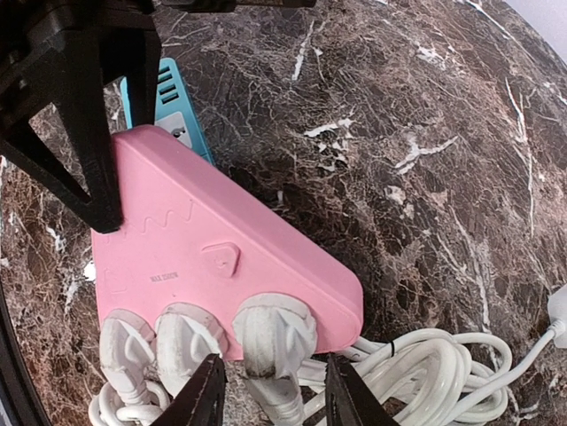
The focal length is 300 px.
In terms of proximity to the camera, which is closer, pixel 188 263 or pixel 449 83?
pixel 188 263

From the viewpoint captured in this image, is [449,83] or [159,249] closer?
[159,249]

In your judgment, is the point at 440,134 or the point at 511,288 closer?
the point at 511,288

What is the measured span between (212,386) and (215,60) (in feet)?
0.831

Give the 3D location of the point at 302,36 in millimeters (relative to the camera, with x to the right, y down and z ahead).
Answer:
(25, -165, 250)

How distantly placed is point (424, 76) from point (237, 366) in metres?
0.279

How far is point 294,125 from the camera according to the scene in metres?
0.222

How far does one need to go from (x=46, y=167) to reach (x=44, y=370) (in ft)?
0.619

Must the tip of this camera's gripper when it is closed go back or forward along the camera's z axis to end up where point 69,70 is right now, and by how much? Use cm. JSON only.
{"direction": "back", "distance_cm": 2.3}

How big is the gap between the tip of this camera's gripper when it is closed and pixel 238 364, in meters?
0.097

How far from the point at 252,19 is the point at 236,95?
0.102 meters

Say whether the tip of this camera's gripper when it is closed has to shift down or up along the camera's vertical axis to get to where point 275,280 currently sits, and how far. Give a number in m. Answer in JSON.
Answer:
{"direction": "up", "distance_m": 0.027}

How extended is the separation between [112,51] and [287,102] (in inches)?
5.58

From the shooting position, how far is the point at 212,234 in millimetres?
110

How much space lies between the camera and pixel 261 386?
0.099 meters

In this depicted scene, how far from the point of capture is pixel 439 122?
0.724 ft

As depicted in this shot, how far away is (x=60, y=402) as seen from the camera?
167 mm

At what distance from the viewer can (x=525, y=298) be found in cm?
17.7

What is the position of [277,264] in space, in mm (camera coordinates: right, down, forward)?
(1, 18, 107)

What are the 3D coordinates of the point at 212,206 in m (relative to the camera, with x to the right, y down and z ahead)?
(-0.023, -0.003, 0.107)

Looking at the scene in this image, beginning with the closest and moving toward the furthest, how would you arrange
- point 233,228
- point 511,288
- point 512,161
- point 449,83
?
point 233,228 < point 511,288 < point 512,161 < point 449,83

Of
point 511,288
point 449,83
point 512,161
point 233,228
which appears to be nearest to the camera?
point 233,228

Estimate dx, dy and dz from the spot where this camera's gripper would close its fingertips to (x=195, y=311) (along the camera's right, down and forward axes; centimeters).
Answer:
(-3.5, -1.0, 2.9)

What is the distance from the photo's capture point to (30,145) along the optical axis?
9.5 centimetres

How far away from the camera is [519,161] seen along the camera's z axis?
0.685 feet

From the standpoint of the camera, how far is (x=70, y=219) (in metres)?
0.208

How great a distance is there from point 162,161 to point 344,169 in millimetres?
139
